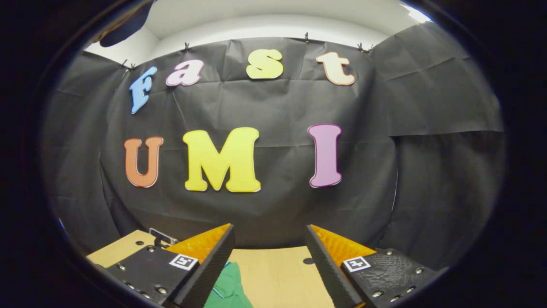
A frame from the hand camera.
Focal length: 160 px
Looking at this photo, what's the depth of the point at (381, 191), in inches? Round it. 25 in
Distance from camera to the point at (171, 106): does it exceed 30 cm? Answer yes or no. yes
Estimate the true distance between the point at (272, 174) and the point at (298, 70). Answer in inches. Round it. 25 in
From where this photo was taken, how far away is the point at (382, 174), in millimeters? 653 mm
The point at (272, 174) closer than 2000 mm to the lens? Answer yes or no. yes
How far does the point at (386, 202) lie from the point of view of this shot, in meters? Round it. 0.64 m
